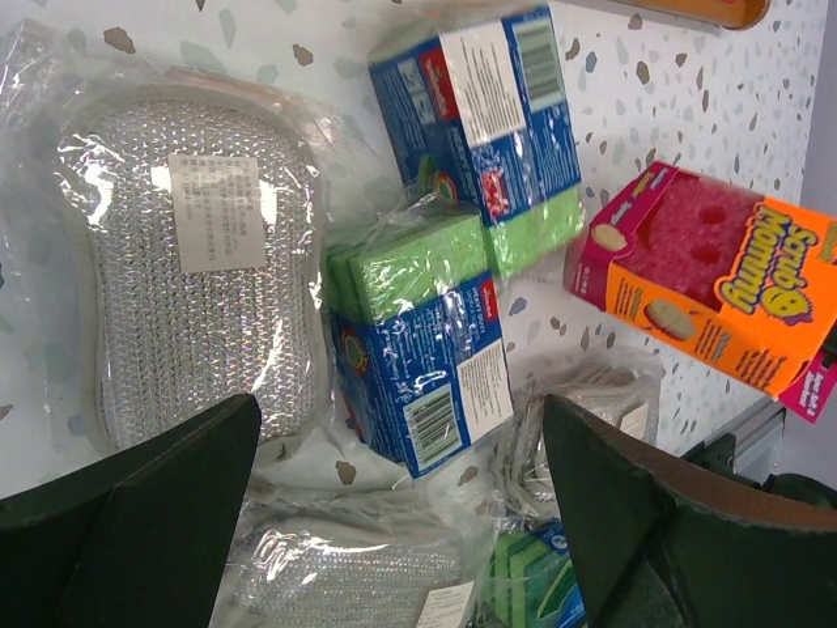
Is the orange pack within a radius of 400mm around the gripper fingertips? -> Yes
